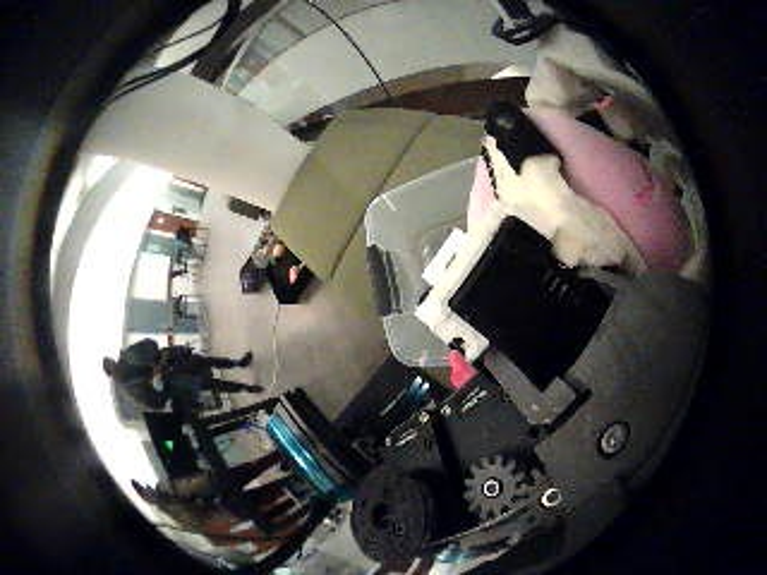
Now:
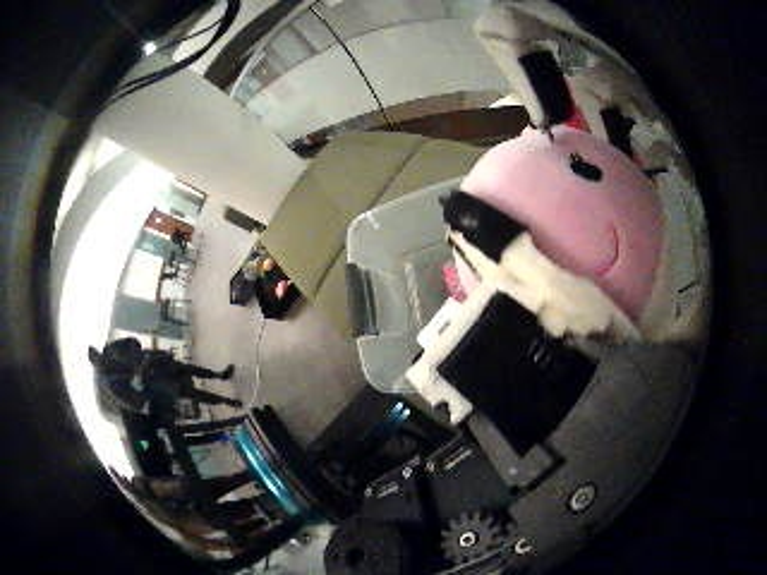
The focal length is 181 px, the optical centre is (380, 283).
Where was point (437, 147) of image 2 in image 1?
[441, 123]
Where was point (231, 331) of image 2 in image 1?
[246, 320]
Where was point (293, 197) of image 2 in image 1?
[299, 182]
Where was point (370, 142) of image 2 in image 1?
[373, 119]
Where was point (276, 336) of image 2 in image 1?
[293, 320]
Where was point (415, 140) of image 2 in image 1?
[419, 115]
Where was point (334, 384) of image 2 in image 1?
[354, 361]
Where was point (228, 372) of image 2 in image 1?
[247, 359]
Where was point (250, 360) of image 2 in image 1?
[268, 346]
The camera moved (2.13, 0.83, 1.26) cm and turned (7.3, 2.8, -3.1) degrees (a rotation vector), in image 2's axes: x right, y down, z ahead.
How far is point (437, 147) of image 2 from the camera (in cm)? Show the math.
Same point in image 1: (441, 123)
Lens distortion: too large to triangulate
Depth ≈ 54.0 cm
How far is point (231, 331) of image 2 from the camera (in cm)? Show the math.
Same point in image 1: (246, 320)
Lens distortion: too large to triangulate
Depth ≈ 170.5 cm
